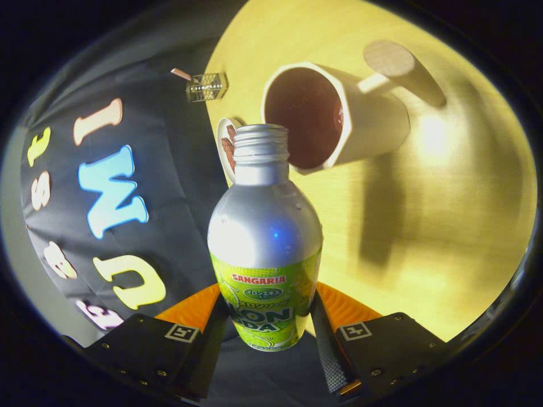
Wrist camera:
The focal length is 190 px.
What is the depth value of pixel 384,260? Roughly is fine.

About 20cm from the camera.

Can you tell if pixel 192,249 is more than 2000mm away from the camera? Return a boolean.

false

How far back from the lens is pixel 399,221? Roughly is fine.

I'd estimate 17cm.

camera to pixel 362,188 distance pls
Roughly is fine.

I'd estimate 20cm.

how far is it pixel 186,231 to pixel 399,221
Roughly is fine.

About 68cm apart.

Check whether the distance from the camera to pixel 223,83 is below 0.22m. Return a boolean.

false

